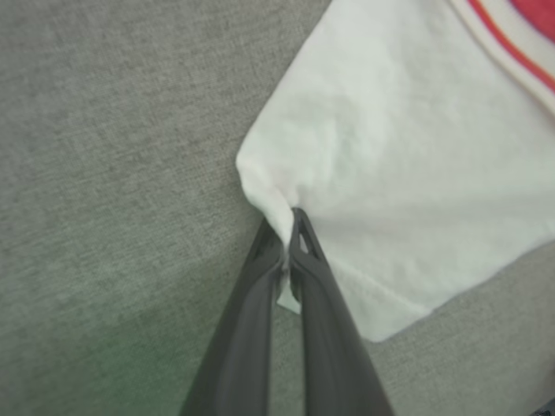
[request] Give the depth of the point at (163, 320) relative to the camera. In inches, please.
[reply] around 3 in
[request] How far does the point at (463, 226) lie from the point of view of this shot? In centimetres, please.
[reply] around 10 cm
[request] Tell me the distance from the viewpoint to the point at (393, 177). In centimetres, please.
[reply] around 9 cm
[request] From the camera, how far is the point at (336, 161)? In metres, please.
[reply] around 0.09 m
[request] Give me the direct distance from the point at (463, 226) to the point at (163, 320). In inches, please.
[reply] around 4 in
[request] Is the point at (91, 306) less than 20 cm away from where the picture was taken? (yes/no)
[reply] yes
